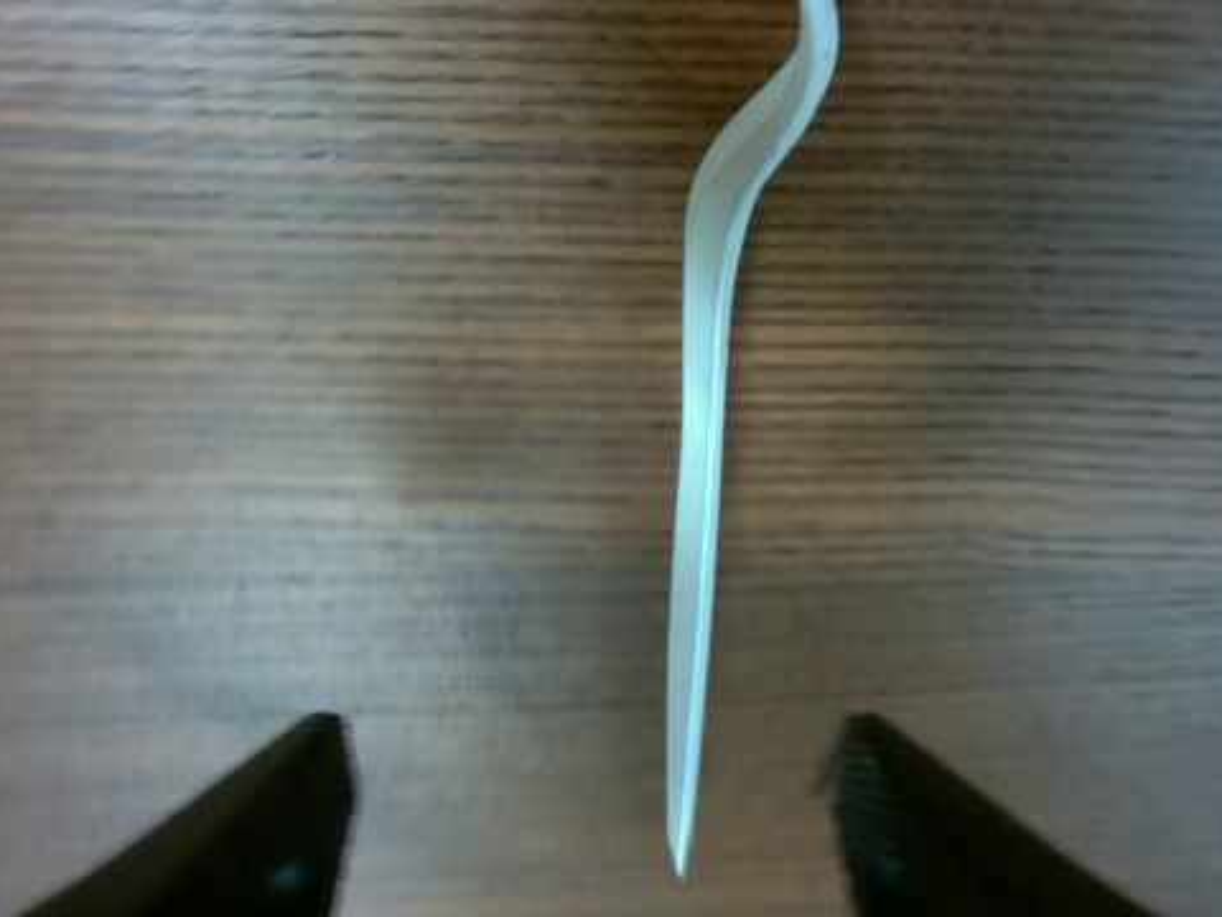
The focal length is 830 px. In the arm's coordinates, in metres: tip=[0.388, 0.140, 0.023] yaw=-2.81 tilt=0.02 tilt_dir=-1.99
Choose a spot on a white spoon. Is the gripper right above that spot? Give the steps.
White spoon: pixel (757, 141)
Spot straight below the gripper: (592, 588)
Error right in the picture ≈ 0.020 m
Error up in the picture ≈ 0.063 m
Picture right, in the arm's axes = (cos(yaw), sin(yaw)) = (cos(-2.81), sin(-2.81)) = (-0.946, -0.326)
Picture up, in the arm's axes = (-sin(yaw), cos(yaw)) = (0.326, -0.946)
Move = error right × picture right + error up × picture up = 0.020 × (-0.946, -0.326) + 0.063 × (0.326, -0.946) = (0.002, -0.066) m
Target = tip + move = (0.388, 0.140) + (0.002, -0.066) = (0.390, 0.074) m
Length of the move = √(0.002² + (-0.066)²) = 0.066 m
Lined up (within 0.02 m)? 0.066 ≥ 0.02, so no
